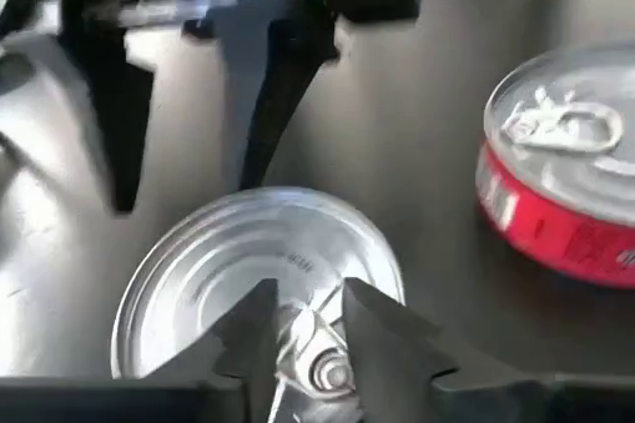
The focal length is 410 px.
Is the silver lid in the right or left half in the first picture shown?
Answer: right
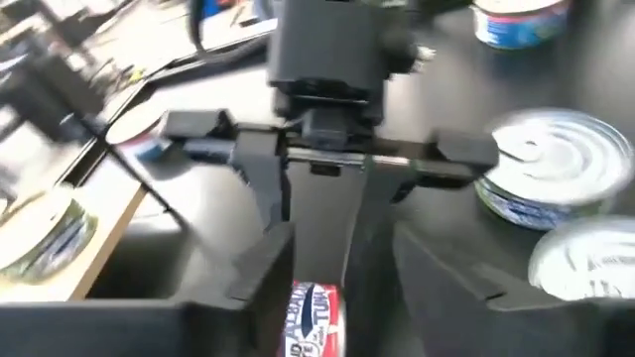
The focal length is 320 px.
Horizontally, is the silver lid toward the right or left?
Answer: right
